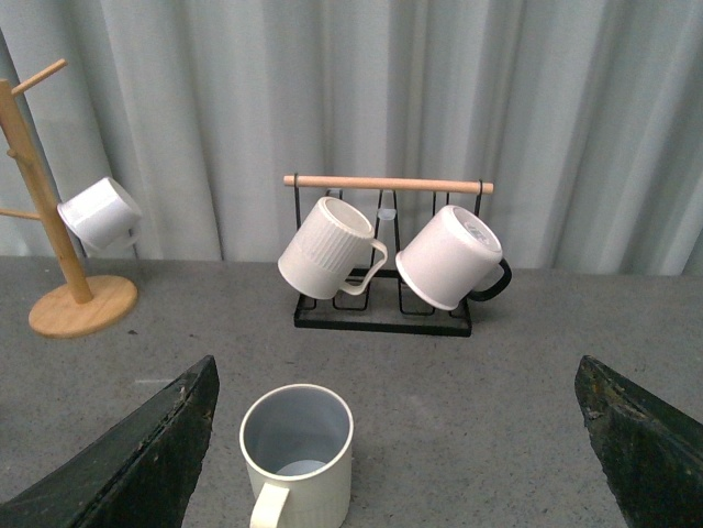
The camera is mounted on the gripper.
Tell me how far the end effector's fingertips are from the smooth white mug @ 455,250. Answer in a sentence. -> The smooth white mug @ 455,250 sits 0.374 m from the gripper's fingertips.
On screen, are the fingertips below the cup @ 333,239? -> Yes.
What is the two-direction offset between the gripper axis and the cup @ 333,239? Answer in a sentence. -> The in-plane displacement from the gripper axis to the cup @ 333,239 amounts to 0.030 m left and 0.140 m down.
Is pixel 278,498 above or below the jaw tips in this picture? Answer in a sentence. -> In the picture, pixel 278,498 is below the jaw tips.
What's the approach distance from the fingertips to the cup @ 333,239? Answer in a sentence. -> Along the gripper's pointing direction, the cup @ 333,239 lies ahead of the fingertips by 0.351 m.
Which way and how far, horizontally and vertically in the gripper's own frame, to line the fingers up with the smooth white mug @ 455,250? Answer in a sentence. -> The in-plane displacement from the gripper axis to the smooth white mug @ 455,250 amounts to 0.099 m right and 0.143 m down.
